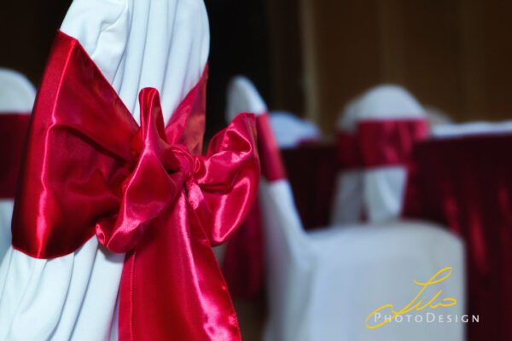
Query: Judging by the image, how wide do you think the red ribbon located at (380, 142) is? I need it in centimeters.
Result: Approx. 18.4 cm
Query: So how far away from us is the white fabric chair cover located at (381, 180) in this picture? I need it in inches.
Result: Approx. 126.8 in
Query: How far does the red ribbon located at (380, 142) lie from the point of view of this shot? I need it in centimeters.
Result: Approx. 312.6 cm
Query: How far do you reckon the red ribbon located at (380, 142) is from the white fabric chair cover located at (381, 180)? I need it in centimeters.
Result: Approx. 17.5 cm
